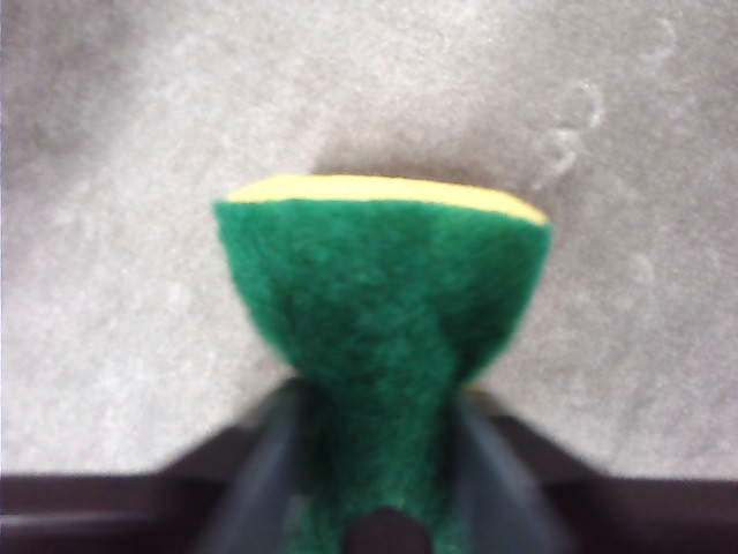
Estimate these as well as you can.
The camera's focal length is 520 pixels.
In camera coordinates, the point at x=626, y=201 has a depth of 13.2 cm.
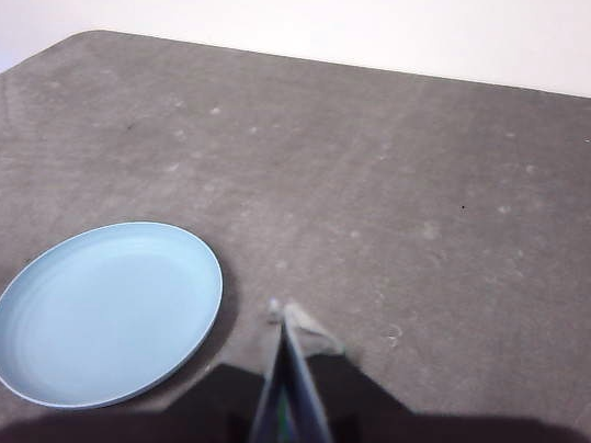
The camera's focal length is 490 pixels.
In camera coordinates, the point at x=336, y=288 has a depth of 46.0 cm.
